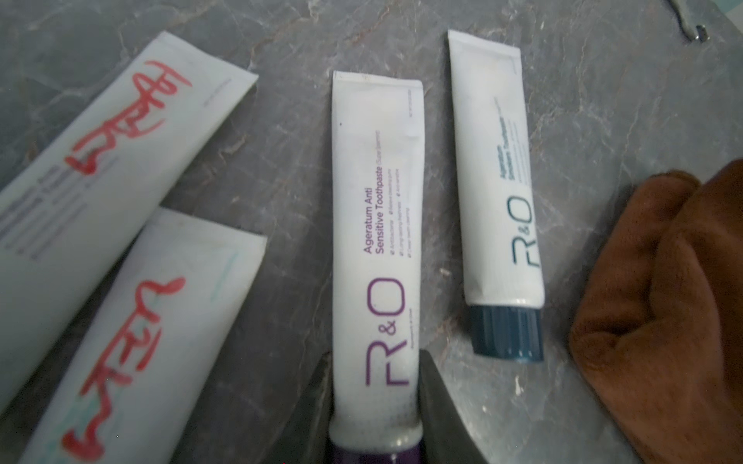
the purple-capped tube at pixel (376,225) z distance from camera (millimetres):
109
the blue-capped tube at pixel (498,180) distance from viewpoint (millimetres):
117
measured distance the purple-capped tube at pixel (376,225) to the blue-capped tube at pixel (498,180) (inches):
2.3
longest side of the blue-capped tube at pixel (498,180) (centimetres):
16.0
